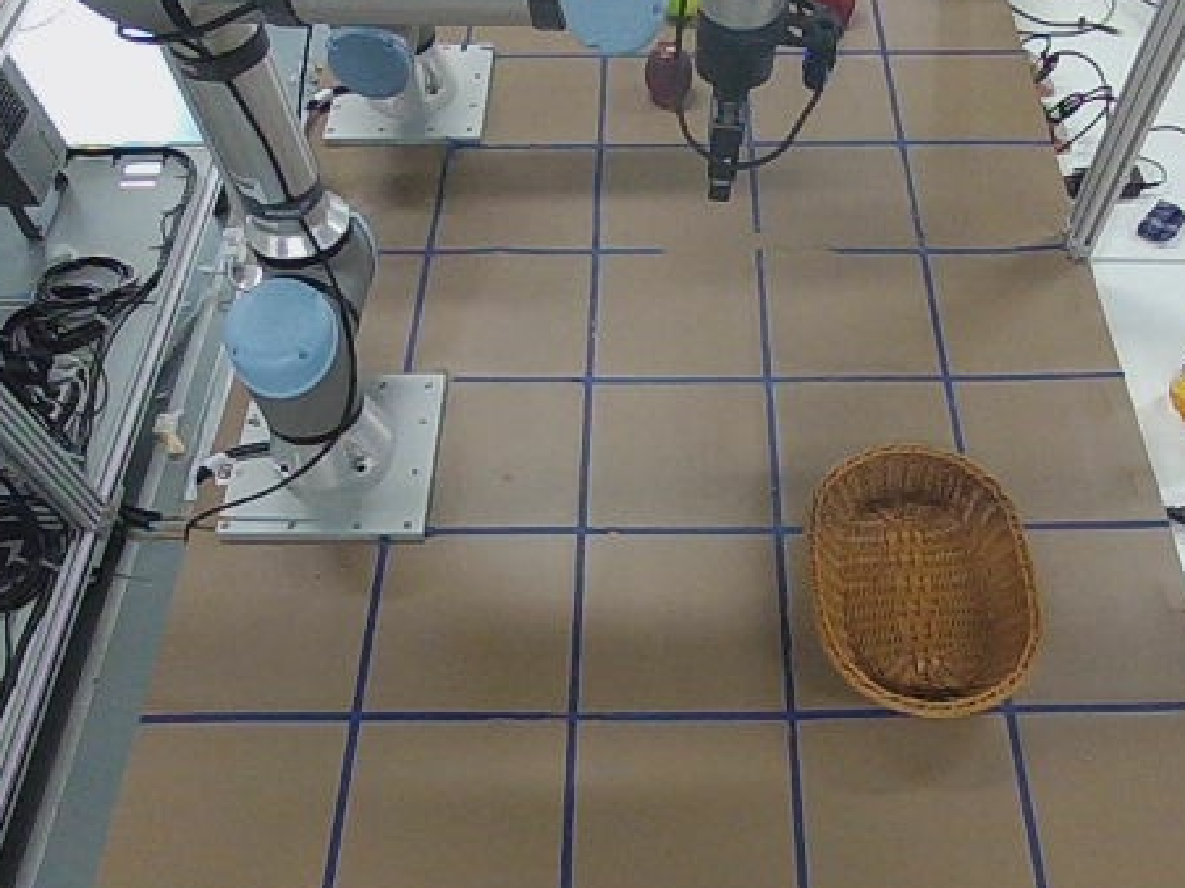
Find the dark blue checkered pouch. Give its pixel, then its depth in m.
(1162, 221), 1.521 m
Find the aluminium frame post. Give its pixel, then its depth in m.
(1183, 17), 1.097 m
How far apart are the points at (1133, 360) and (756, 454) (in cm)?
62.0
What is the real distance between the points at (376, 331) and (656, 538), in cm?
52.2
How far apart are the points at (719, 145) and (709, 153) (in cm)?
1.5
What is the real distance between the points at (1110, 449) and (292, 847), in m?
1.080
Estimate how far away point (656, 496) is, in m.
1.205
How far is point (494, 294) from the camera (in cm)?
137.7
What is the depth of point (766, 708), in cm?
106.6
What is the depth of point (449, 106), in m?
1.566
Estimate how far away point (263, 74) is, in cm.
91.7
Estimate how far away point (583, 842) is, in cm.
99.7
